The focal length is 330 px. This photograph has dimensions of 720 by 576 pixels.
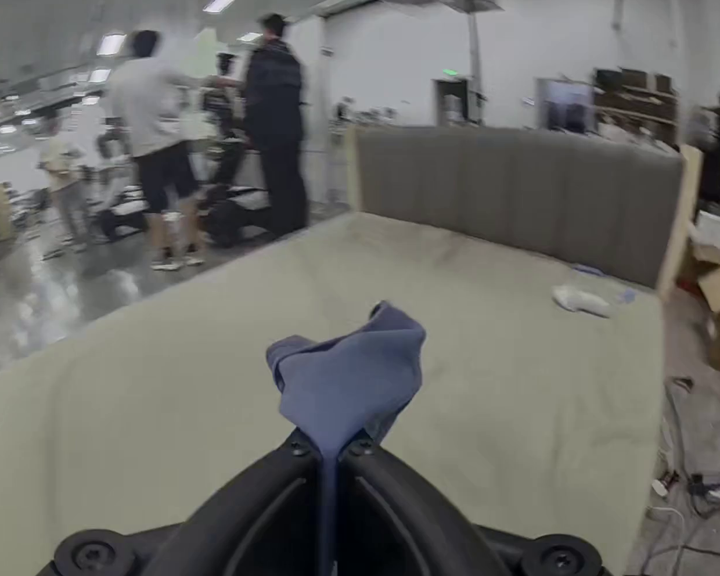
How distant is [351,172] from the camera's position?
1.286 metres

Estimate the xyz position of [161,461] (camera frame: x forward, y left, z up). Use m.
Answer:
(0.378, 0.283, -0.256)

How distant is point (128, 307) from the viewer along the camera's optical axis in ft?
2.606

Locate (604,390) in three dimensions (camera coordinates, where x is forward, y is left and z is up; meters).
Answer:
(0.443, -0.413, -0.170)

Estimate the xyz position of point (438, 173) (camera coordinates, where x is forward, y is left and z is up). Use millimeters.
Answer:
(1012, -257, 369)

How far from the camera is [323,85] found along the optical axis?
94.91 inches

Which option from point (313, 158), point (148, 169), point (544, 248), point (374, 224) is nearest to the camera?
point (544, 248)

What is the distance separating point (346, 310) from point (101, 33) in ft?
26.955

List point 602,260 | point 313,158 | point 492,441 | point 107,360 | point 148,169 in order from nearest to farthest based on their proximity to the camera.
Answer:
point 492,441, point 107,360, point 602,260, point 148,169, point 313,158

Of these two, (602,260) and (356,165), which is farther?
(356,165)

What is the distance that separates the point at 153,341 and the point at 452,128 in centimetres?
102.1

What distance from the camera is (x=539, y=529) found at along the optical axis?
10.95 inches

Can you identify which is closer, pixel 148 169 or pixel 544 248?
pixel 544 248

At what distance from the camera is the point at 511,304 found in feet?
2.248

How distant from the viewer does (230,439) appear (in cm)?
42.4

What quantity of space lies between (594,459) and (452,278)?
540 millimetres

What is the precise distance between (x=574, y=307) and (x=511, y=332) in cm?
18.9

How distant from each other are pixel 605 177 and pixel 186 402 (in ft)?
3.431

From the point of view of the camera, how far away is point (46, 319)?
5.408ft

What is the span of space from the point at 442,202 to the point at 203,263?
1850 millimetres

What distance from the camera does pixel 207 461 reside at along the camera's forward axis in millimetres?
386

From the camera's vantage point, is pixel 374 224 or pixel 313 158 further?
pixel 313 158

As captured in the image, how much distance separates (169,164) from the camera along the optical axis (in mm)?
1937
